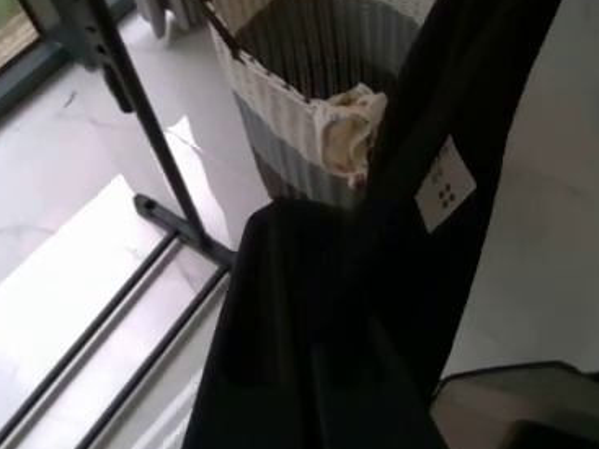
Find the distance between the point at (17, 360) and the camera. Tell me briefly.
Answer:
Roughly 977 millimetres from the viewpoint.
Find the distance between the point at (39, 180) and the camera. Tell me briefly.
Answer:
Roughly 1190 millimetres from the viewpoint.
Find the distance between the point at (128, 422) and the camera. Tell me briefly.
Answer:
Roughly 916 millimetres from the viewpoint.
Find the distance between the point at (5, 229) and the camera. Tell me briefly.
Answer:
Roughly 1127 millimetres from the viewpoint.
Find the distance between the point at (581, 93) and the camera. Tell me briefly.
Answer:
Roughly 1260 millimetres from the viewpoint.
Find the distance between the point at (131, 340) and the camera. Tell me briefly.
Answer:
Roughly 992 millimetres from the viewpoint.
